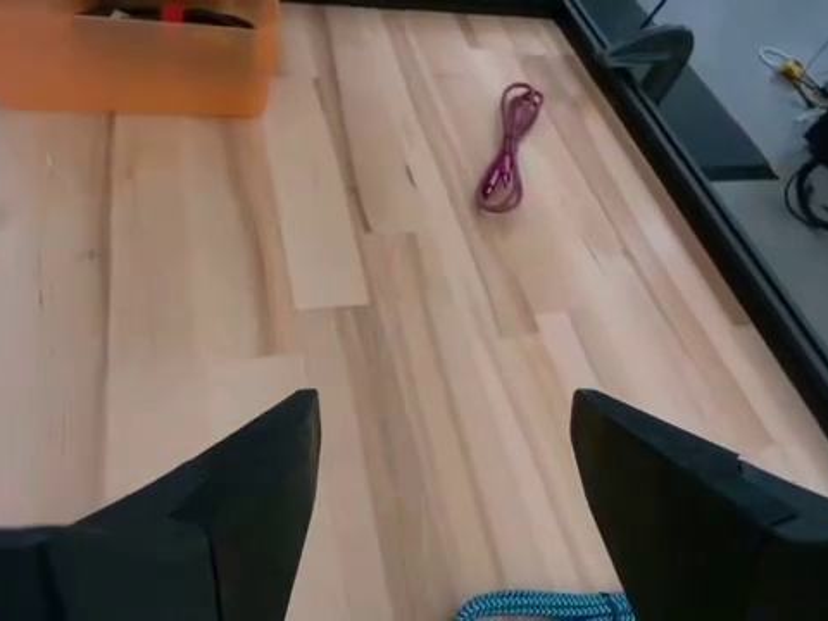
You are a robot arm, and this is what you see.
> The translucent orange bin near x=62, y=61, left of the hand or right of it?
That's left.
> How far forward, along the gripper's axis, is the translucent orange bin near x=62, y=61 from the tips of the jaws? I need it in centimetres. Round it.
25 centimetres more.
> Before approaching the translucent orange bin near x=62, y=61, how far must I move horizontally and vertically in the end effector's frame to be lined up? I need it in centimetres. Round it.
The gripper should go 20 centimetres left and 8 centimetres up.
